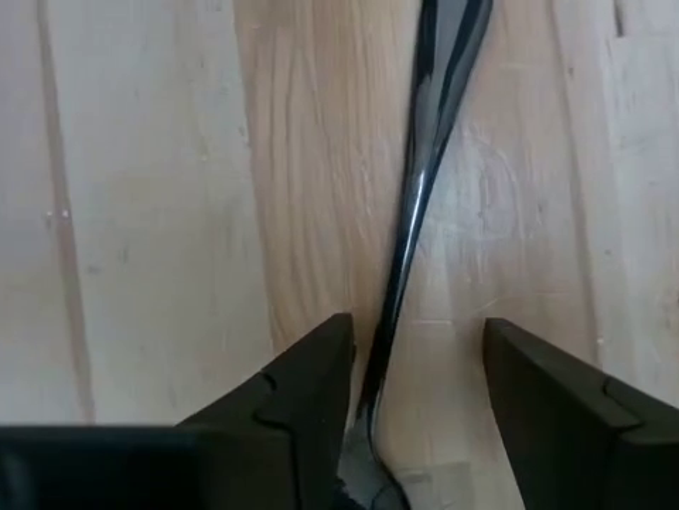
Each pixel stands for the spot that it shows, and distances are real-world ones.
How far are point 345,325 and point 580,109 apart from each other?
0.251 ft

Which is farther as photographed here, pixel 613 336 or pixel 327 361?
pixel 613 336

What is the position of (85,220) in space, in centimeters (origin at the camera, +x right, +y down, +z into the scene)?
(-6.0, -0.8, 11.3)

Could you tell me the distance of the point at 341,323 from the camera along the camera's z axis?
99mm

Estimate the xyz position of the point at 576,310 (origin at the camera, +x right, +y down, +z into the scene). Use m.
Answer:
(0.058, 0.014, 0.107)

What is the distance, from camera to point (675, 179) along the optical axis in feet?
0.346

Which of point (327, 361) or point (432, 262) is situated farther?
point (432, 262)

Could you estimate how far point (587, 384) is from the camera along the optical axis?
67mm

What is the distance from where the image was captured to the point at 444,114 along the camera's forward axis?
107 millimetres

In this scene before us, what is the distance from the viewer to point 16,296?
114mm

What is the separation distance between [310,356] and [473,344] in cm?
4.7

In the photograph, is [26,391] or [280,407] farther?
[26,391]

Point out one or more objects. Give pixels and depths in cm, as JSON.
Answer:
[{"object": "dark utensil handle", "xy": [410, 213], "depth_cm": 10.8}]

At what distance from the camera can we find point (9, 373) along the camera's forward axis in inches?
4.51

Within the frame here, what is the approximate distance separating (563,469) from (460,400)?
0.140ft

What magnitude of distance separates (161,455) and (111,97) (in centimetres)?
10.2

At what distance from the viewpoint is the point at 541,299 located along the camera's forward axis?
10.8 cm

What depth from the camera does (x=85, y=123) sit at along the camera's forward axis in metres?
0.113
